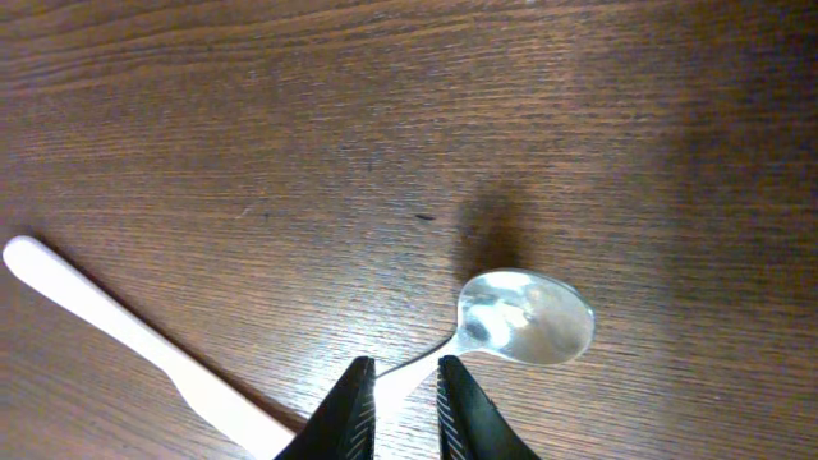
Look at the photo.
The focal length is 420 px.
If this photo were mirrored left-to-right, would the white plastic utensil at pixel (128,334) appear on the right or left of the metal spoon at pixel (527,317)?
right

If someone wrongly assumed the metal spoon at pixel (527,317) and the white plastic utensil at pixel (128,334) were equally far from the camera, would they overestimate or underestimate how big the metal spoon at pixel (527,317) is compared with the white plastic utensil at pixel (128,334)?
overestimate

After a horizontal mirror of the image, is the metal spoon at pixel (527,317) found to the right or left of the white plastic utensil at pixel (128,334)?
left

